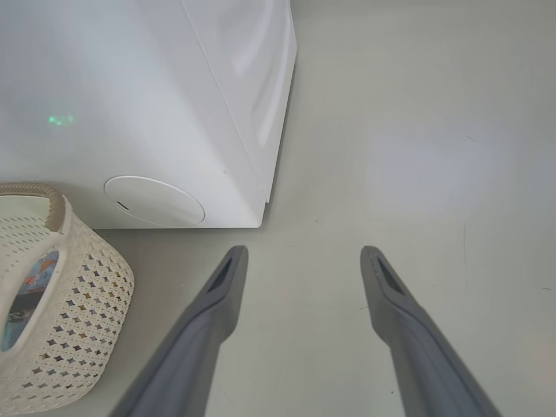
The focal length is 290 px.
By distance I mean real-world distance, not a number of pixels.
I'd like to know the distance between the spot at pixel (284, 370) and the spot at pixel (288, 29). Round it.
~20 in.
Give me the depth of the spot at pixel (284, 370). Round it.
~11 in.
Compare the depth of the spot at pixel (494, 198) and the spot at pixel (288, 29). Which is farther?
The spot at pixel (288, 29).
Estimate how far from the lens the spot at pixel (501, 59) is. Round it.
~17 in.
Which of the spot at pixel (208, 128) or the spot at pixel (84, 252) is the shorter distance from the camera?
The spot at pixel (208, 128).
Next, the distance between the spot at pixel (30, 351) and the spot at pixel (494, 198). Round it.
~18 in.
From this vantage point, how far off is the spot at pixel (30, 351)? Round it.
~9 in.
